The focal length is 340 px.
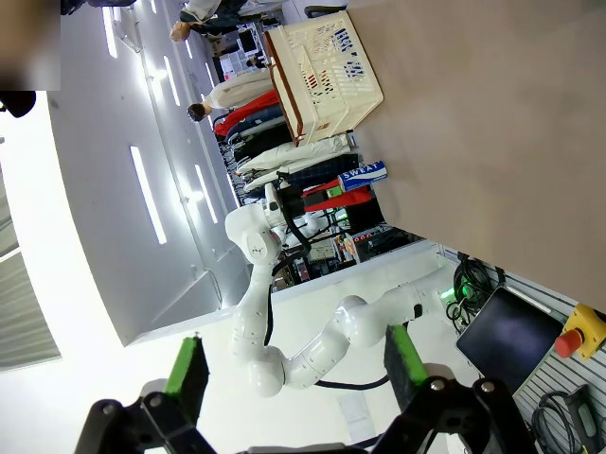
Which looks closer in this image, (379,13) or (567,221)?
(567,221)

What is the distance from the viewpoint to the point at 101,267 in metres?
2.173

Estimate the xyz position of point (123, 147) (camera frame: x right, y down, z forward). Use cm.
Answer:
(-184.7, -89.6, 308.5)

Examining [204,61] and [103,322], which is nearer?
[103,322]

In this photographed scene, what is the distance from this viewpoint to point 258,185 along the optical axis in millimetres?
2099

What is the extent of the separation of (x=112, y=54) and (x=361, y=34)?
376.8cm

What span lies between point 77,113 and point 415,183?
108.74 inches

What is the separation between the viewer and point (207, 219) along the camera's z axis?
552.2cm

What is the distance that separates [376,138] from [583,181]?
0.682 m

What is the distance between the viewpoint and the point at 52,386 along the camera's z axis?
2.122 metres

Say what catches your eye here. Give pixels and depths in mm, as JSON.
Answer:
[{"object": "cream basket", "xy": [327, 64], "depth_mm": 700}, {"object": "blue-and-white can", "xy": [363, 177], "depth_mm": 914}]

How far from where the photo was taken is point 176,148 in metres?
4.920

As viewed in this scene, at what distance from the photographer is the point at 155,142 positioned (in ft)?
13.391

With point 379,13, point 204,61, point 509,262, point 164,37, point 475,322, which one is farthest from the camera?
point 204,61

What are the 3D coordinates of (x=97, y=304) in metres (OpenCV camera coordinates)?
(-1.426, 0.487, 2.019)

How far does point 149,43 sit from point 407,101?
5.568 m

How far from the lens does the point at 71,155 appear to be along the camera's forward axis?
2101 mm

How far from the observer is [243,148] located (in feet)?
6.774
